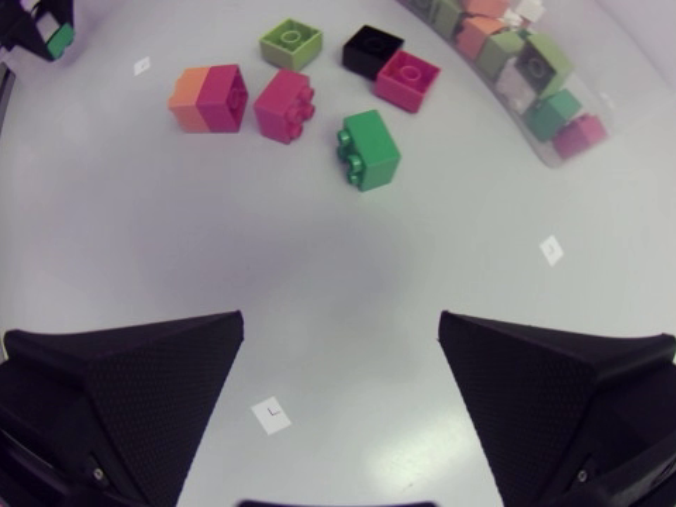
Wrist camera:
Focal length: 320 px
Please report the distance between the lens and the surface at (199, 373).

around 8.1 cm

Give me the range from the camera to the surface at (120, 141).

around 18.5 cm

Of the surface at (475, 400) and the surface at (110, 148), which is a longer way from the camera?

the surface at (110, 148)

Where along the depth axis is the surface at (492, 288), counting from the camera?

around 17.0 cm

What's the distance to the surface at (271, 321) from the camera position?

around 16.4 cm

